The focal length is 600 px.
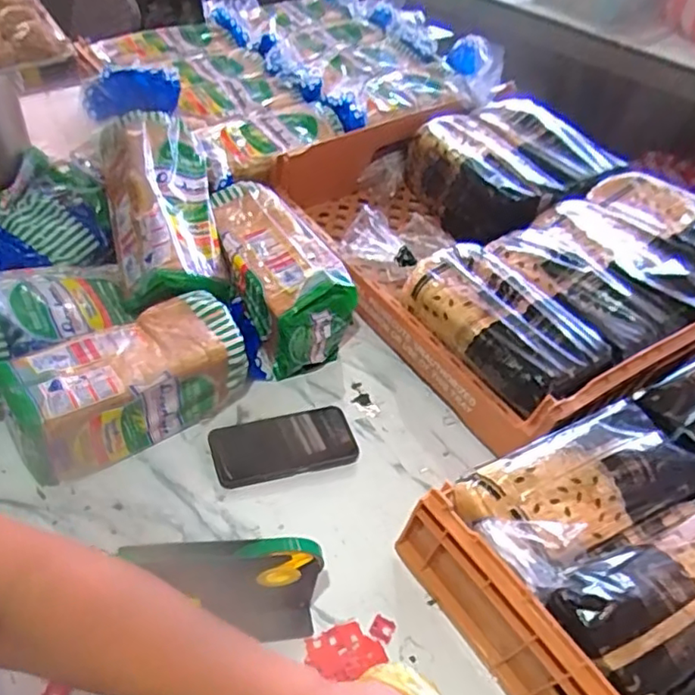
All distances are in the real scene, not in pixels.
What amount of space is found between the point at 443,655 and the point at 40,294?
59.3 centimetres

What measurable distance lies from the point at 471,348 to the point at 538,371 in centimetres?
7.8

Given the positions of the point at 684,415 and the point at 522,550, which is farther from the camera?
the point at 684,415

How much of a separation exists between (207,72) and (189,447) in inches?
28.29

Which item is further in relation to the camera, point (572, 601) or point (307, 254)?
point (307, 254)

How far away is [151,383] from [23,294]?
0.20 m

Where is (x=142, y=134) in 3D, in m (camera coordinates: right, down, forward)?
(-0.266, -0.269, 0.779)

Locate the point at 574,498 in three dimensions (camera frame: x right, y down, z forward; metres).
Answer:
(0.199, 0.139, 0.561)

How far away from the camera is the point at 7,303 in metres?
0.64

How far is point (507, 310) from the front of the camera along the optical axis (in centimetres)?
74.9

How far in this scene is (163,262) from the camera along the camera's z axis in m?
0.72

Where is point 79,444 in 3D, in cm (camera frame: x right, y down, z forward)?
(-28.7, 10.3, 59.7)

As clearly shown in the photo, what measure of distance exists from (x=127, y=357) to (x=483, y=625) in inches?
17.72

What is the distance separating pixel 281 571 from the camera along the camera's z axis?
0.49 meters

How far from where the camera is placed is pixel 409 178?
3.401 ft

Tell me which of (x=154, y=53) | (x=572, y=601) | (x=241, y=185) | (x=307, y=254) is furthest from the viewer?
(x=154, y=53)

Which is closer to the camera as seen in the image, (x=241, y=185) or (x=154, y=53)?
(x=241, y=185)

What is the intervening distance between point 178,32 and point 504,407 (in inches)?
39.09

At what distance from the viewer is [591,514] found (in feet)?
1.84

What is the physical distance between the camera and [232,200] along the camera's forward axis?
33.83 inches

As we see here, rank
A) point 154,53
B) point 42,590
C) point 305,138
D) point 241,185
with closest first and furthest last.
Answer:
point 42,590, point 241,185, point 305,138, point 154,53

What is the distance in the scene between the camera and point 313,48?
118.7cm

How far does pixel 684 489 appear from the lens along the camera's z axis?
0.61 metres
